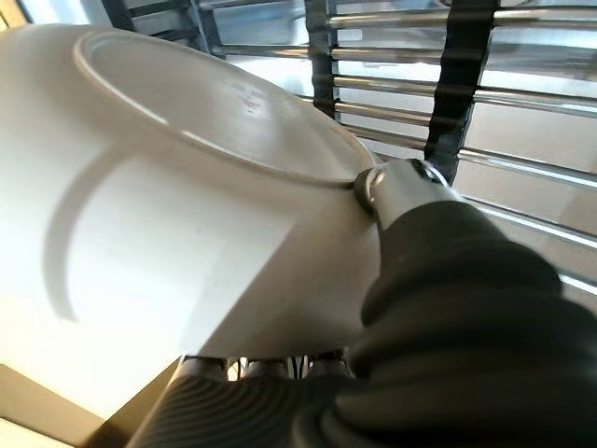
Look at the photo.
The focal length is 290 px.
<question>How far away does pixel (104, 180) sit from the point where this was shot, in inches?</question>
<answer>About 2.9in.</answer>
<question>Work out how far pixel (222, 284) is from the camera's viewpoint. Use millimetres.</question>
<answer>About 78mm.</answer>
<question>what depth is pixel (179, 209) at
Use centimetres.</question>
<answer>About 7.6cm.</answer>
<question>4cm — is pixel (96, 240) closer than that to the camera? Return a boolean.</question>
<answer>False</answer>
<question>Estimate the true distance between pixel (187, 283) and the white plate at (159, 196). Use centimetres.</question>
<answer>About 2.4cm.</answer>
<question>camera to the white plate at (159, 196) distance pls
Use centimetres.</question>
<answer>About 7.5cm.</answer>
